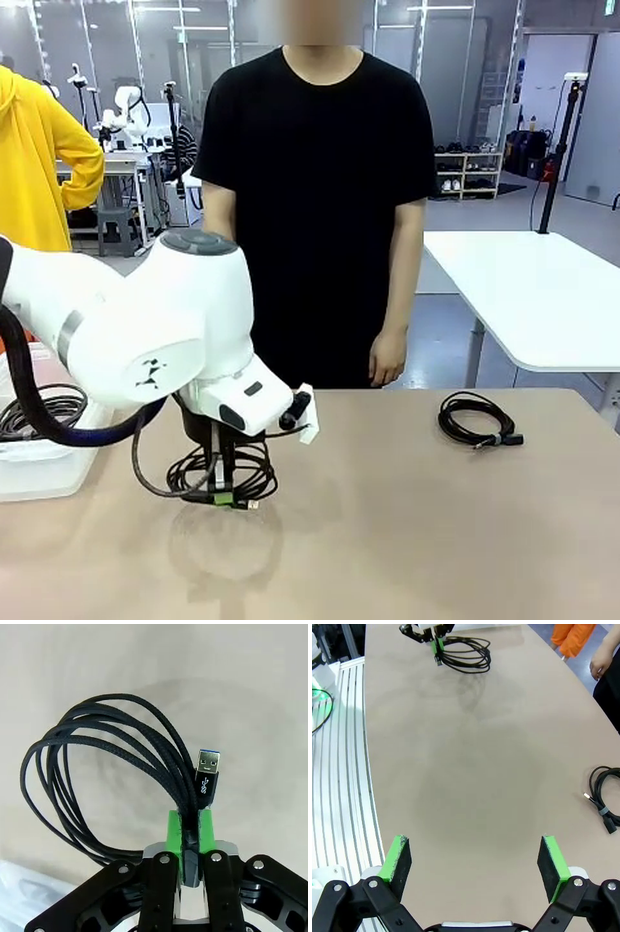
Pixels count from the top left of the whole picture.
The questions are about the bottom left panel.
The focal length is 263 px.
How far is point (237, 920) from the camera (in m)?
0.071
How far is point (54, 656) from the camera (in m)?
0.218
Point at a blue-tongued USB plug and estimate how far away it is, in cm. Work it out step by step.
Pixel: (207, 773)
Opposite edges: (195, 778), (216, 781)
Apparent span = sqrt((216 - 195)^2 + (781 - 778)^2) = 21 px
True span: about 1.3 cm
Depth = focal length * true span / apparent span = 263 * 1.3 / 21 = 16.3 cm
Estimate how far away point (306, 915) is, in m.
0.075
